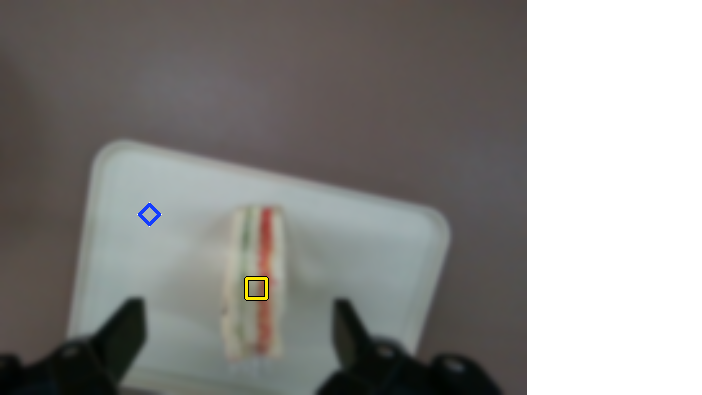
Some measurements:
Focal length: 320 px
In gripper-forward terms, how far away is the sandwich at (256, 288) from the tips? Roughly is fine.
12 cm in the pointing direction.
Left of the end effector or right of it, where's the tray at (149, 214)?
Looks like left.
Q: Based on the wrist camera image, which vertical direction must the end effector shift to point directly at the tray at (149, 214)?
Go up.
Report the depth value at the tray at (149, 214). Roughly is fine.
The camera is 34 cm from the tray at (149, 214).
